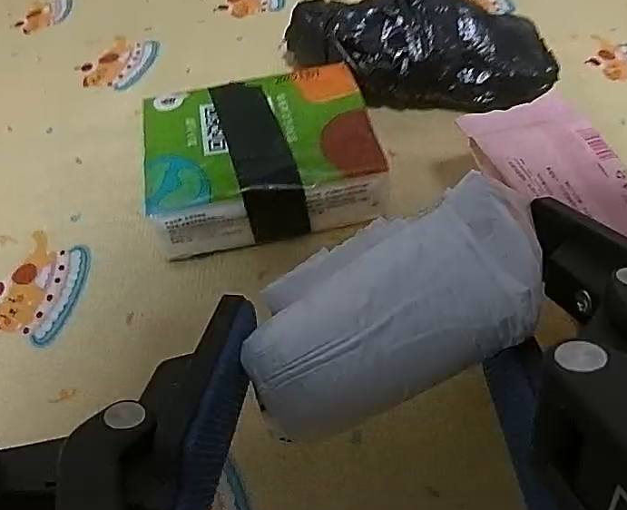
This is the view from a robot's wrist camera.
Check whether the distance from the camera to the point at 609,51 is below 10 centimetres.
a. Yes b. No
b
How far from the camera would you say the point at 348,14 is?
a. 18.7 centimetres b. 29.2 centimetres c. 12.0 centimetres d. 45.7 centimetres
a
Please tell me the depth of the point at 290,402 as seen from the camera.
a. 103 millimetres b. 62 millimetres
a
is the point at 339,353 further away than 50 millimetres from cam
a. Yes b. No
a
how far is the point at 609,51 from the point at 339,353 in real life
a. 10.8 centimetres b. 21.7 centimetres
b
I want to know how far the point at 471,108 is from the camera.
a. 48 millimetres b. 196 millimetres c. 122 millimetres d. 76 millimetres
b
